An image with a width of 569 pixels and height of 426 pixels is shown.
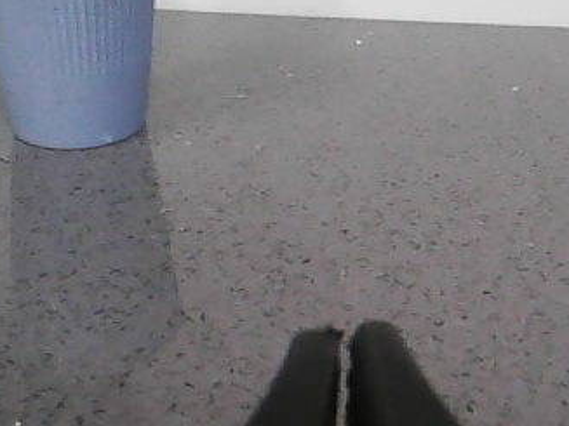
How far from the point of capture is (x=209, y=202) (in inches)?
13.00

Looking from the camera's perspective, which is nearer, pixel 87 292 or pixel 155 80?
pixel 87 292

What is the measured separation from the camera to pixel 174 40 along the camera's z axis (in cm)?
50.1

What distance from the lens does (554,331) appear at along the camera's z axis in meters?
0.259

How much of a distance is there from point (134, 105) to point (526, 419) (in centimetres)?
22.2

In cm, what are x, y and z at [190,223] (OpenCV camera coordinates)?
(-3.4, 0.4, 31.6)

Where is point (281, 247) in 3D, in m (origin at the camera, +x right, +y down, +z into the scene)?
(-0.001, 0.012, 0.301)

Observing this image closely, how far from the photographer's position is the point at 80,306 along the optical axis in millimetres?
270

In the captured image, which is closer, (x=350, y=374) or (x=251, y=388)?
(x=350, y=374)

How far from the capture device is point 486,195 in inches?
13.30

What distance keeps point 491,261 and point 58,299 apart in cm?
14.3

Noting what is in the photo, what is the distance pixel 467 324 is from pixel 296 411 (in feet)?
0.604

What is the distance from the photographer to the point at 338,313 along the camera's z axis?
0.873 feet

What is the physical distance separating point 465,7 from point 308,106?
7.47 inches

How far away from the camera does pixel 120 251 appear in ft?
0.981

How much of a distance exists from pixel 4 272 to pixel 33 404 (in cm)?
6.8

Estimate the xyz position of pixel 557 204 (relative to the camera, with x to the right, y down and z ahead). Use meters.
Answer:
(0.108, -0.003, 0.331)

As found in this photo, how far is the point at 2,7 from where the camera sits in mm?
335

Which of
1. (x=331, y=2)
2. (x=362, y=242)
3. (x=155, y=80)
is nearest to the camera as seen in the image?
(x=362, y=242)

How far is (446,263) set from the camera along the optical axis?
0.291 metres

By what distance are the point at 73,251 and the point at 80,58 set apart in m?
0.088

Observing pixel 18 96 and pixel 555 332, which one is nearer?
pixel 555 332

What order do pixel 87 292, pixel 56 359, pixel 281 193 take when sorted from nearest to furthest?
pixel 56 359 < pixel 87 292 < pixel 281 193
